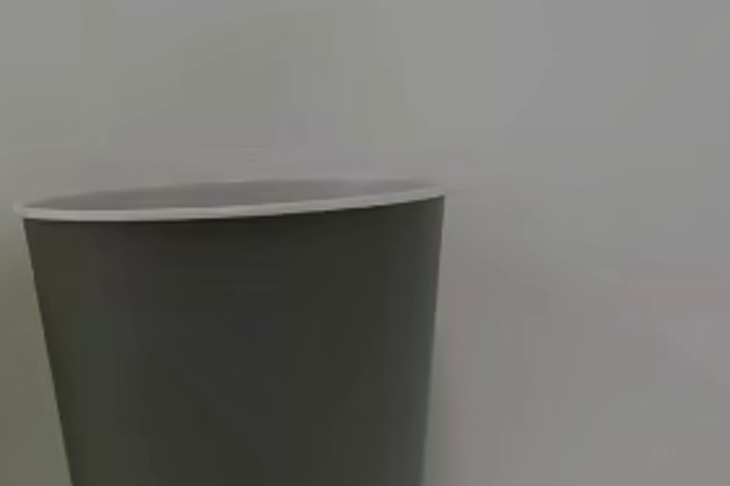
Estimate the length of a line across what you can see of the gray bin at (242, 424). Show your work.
Real size ≈ 16.4 cm
Edges: (66, 449), (422, 449)
Size in pixels = 422 - 66 = 356 px
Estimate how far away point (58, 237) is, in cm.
42.2
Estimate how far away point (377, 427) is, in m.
0.439
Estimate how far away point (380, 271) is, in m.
0.415
